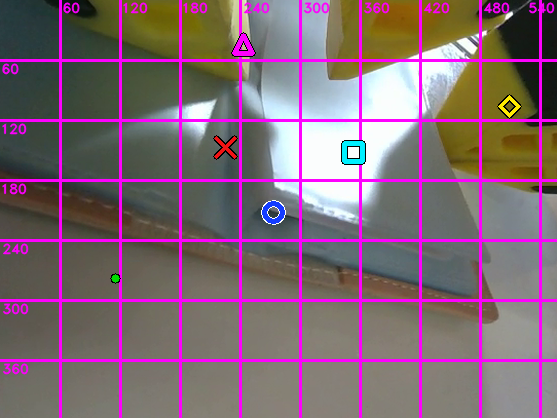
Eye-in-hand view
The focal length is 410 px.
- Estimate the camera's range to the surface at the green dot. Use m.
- approx. 0.062 m
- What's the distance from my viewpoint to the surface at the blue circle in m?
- approx. 0.081 m
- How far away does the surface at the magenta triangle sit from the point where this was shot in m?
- approx. 0.084 m
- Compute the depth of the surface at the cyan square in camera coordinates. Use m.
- approx. 0.095 m
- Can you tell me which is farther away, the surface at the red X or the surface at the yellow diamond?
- the surface at the yellow diamond
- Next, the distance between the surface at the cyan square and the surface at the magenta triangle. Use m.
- approx. 0.034 m
